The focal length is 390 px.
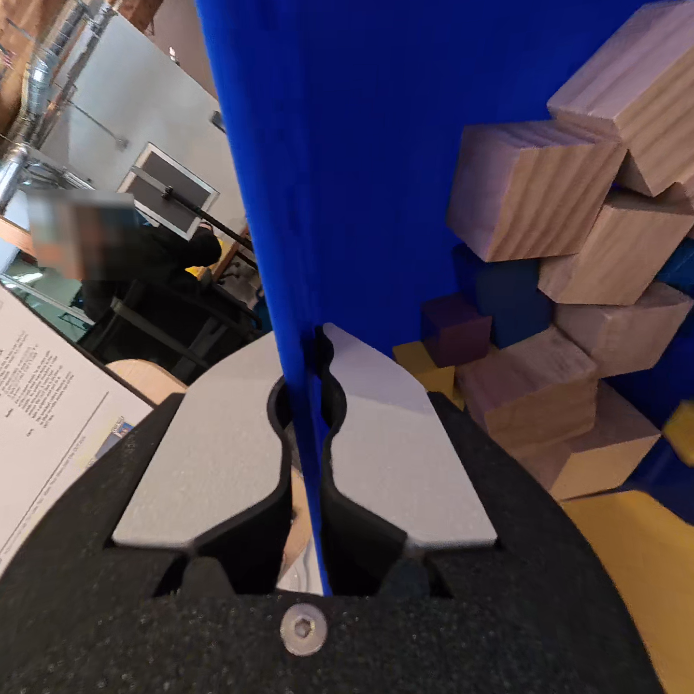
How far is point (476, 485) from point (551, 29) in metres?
0.154

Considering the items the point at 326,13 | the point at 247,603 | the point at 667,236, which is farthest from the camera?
the point at 667,236

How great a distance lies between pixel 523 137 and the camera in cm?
13.9

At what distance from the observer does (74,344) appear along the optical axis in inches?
12.55

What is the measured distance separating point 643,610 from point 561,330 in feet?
0.618

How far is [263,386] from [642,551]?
0.949ft

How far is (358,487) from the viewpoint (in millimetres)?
71

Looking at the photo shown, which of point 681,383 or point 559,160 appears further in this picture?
point 681,383

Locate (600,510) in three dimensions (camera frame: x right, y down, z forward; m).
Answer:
(0.174, 0.116, 0.288)

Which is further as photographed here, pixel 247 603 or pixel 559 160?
pixel 559 160

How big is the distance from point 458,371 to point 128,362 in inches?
10.80

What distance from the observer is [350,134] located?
0.147 meters

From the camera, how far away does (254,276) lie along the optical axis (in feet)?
13.949

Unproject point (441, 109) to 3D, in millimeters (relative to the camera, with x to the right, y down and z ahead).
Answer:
(33, -86, 149)

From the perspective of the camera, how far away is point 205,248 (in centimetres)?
173.6

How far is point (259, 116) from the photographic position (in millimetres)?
70

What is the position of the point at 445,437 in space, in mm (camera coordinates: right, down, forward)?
(20, 19, 84)

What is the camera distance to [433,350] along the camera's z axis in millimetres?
191

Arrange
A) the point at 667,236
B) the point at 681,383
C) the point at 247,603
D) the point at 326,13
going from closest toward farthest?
the point at 247,603
the point at 326,13
the point at 667,236
the point at 681,383

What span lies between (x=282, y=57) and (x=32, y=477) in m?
0.390

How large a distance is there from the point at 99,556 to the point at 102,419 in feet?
1.032

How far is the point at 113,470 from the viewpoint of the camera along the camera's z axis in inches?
2.76

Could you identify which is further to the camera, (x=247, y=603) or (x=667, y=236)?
(x=667, y=236)
